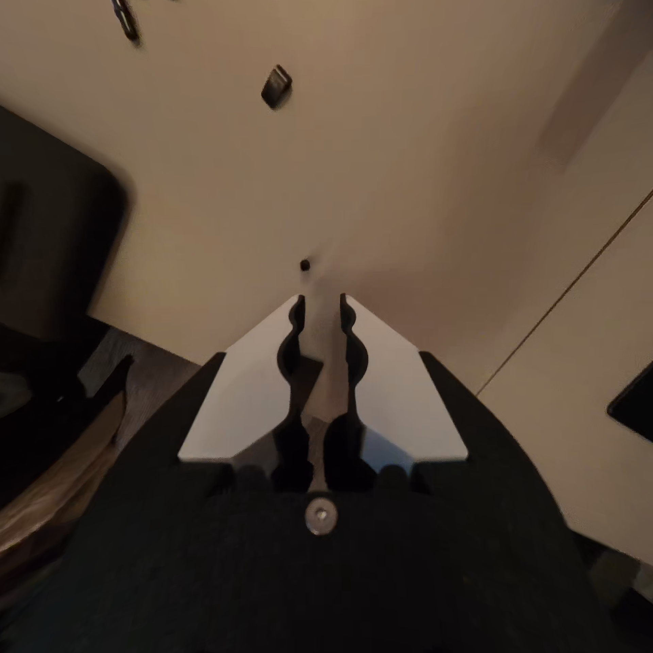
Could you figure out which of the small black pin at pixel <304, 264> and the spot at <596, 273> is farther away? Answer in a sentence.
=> From the camera's viewpoint, the farther of the small black pin at pixel <304, 264> and the spot at <596, 273> is the spot at <596, 273>.
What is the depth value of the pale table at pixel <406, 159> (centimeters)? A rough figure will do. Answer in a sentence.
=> The pale table at pixel <406, 159> appears at a camera distance of 15 cm.
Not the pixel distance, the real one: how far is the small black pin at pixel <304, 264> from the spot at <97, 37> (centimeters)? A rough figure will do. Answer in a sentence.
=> distance from the small black pin at pixel <304, 264> to the spot at <97, 37> is roughly 13 cm
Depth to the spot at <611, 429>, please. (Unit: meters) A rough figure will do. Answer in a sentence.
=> The camera is separated from the spot at <611, 429> by 0.23 m.
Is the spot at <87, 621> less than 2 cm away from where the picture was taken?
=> No.
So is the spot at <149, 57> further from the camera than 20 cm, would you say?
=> No.
